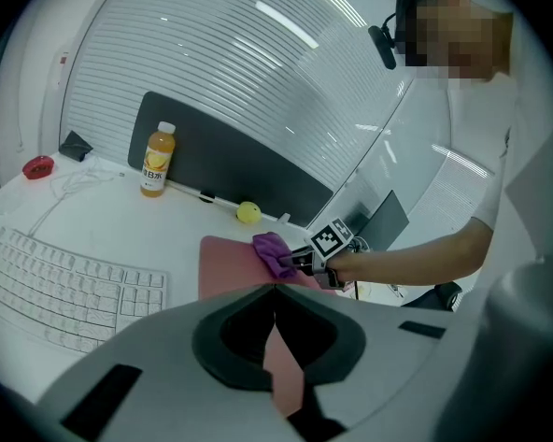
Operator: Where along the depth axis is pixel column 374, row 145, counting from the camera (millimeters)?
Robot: 577
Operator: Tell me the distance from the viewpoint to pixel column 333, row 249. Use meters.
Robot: 0.283
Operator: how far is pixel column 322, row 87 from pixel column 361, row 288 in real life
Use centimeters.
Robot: 86.7
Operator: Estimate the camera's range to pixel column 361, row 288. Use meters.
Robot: 0.593
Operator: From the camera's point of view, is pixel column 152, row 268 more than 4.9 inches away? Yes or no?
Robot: Yes
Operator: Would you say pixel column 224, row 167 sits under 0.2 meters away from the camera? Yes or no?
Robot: No
